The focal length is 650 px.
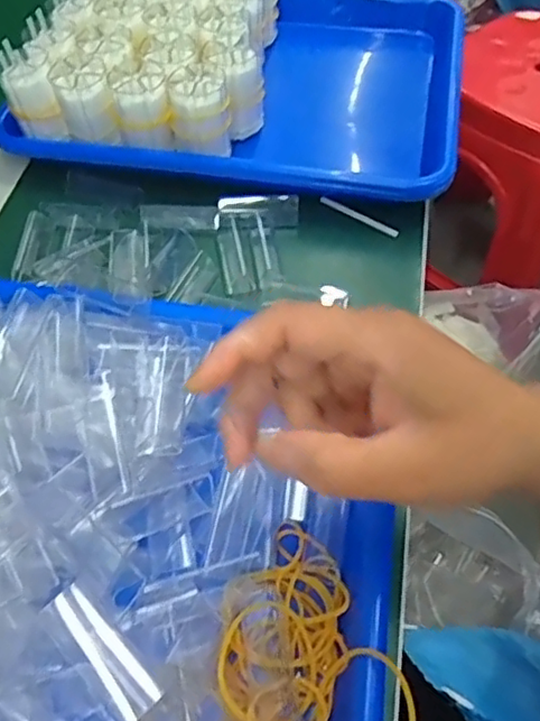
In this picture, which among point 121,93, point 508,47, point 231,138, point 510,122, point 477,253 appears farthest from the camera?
point 477,253

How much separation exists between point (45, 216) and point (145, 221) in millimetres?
71

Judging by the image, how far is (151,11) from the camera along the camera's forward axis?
1.542 ft

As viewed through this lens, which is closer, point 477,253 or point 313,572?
point 313,572

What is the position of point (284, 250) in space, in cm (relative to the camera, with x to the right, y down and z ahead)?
(0.9, -7.6, 44.8)

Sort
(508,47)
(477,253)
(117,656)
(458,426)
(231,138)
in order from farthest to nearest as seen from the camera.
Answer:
(477,253) > (508,47) > (231,138) > (117,656) > (458,426)

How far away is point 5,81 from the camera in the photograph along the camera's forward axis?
435 millimetres

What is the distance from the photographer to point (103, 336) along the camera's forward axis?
1.062 feet

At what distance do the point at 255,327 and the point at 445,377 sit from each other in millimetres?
66

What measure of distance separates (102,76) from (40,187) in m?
0.094

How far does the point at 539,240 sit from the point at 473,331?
0.614 ft

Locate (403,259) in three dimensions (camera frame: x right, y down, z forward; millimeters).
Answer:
(89, -68, 439)

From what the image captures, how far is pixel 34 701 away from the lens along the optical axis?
240mm

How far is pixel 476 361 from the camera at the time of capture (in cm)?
23.7

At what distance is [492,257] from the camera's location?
3.673ft

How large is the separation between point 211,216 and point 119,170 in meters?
0.077

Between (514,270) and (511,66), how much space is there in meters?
0.320

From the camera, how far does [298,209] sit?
0.445m

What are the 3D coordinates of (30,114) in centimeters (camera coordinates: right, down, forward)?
(-17.0, -17.4, 44.9)

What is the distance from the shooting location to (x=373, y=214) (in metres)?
0.443

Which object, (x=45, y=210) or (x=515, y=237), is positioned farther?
(x=515, y=237)

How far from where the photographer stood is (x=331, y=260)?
44.8 centimetres

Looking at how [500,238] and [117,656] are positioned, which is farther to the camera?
[500,238]
